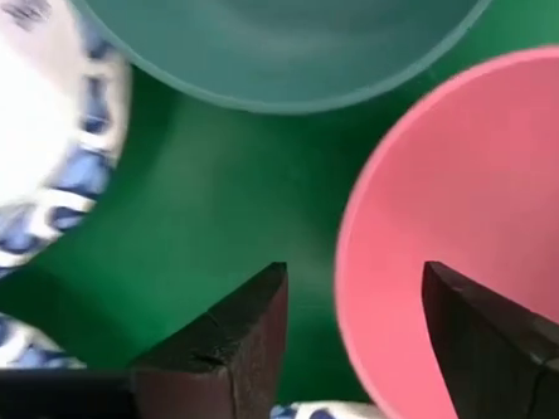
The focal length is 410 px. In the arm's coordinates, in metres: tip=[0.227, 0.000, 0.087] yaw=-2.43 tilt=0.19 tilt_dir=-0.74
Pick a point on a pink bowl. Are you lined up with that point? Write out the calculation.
Pink bowl: at (545, 180)
Spot straight below the gripper: (358, 247)
Offset right in the picture: about 0.090 m
Offset up in the picture: about 0.020 m
Picture right, in the arm's axes = (cos(yaw), sin(yaw)) = (cos(-2.43), sin(-2.43)) = (-0.757, -0.653)
Picture up, in the arm's axes = (-sin(yaw), cos(yaw)) = (0.653, -0.757)
Move = offset right * picture right + offset up * picture up = 0.090 * (-0.757, -0.653) + 0.020 * (0.653, -0.757) = (-0.055, -0.074) m
Target = tip + move = (0.227, 0.000) + (-0.055, -0.074) = (0.172, -0.074) m
Length of the move = sqrt((-0.055)^2 + (-0.074)^2) = 0.092 m
Lined up (within 0.02 m)? 0.092 >= 0.02, so no
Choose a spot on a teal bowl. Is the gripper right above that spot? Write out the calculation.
Teal bowl: at (280, 52)
Spot straight below the gripper: (358, 247)
Offset right in the picture: about -0.032 m
Offset up in the picture: about 0.074 m
Picture right, in the arm's axes = (cos(yaw), sin(yaw)) = (cos(-2.43), sin(-2.43)) = (-0.757, -0.653)
Picture up, in the arm's axes = (-sin(yaw), cos(yaw)) = (0.653, -0.757)
Move = offset right * picture right + offset up * picture up = -0.032 * (-0.757, -0.653) + 0.074 * (0.653, -0.757) = (0.073, -0.035) m
Target = tip + move = (0.227, 0.000) + (0.073, -0.035) = (0.300, -0.035) m
Length of the move = sqrt(0.073^2 + (-0.035)^2) = 0.081 m
Lined up (within 0.02 m)? 0.081 >= 0.02, so no
